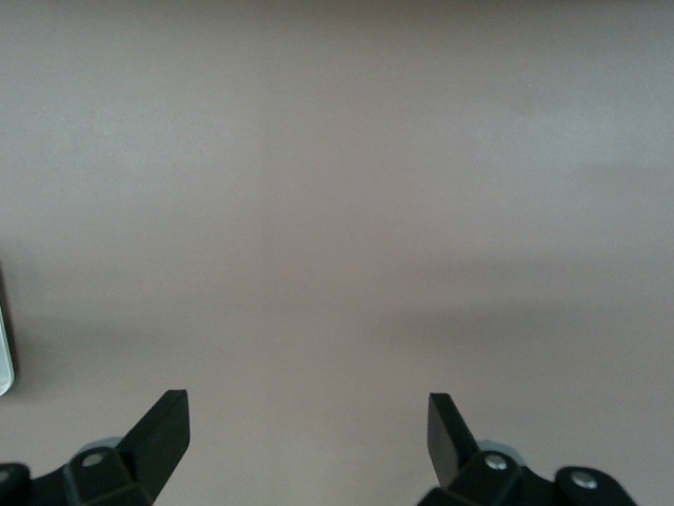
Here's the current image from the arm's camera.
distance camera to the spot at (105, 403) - 58 cm
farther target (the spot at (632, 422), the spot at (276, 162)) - The spot at (632, 422)
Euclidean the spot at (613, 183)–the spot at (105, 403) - 78 cm
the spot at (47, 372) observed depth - 57 cm
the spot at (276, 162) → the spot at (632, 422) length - 66 cm
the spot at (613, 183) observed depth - 56 cm
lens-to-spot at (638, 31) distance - 53 cm
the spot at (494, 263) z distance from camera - 57 cm
